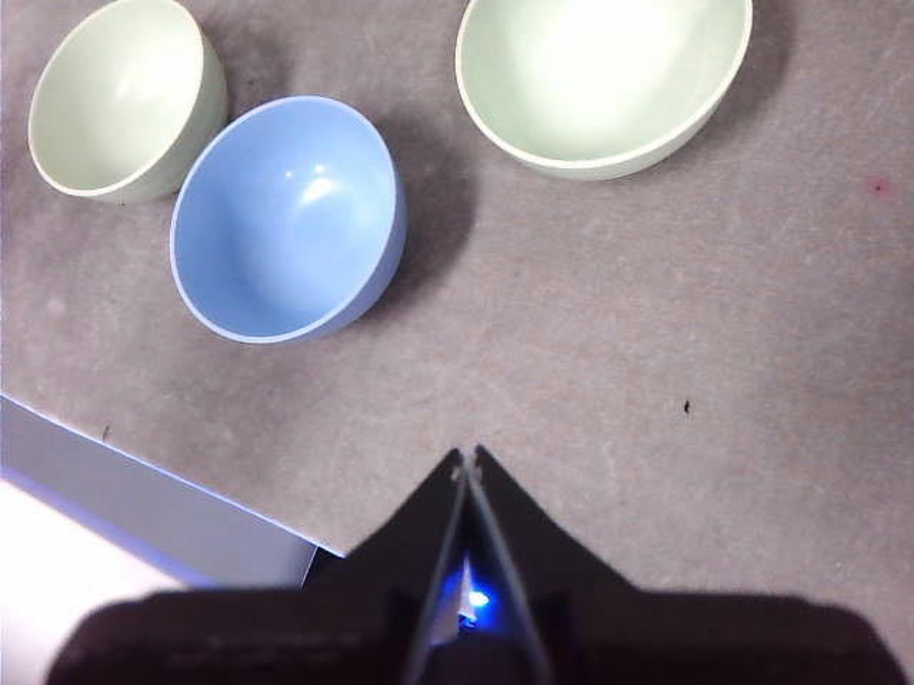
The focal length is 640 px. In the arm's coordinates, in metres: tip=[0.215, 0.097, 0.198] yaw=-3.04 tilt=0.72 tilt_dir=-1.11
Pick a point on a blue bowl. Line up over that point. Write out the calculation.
Blue bowl: pixel (286, 217)
Where the gripper would land: (581, 508)
Gap right in the image ≈ -0.171 m
Gap up in the image ≈ 0.172 m
Image right, in the arm's axes = (cos(yaw), sin(yaw)) = (cos(-3.04), sin(-3.04)) = (-0.995, -0.101)
Image up, in the arm's axes = (-sin(yaw), cos(yaw)) = (0.101, -0.995)
Move = gap right × image right + gap up × image up = -0.171 × (-0.995, -0.101) + 0.172 × (0.101, -0.995) = (0.188, -0.154) m
Target = tip + move = (0.215, 0.097) + (0.188, -0.154) = (0.403, -0.057) m
Distance to move = √(0.188² + (-0.154)²) = 0.243 m
Already lined up (within 0.02 m)? 0.243 ≥ 0.02, so no
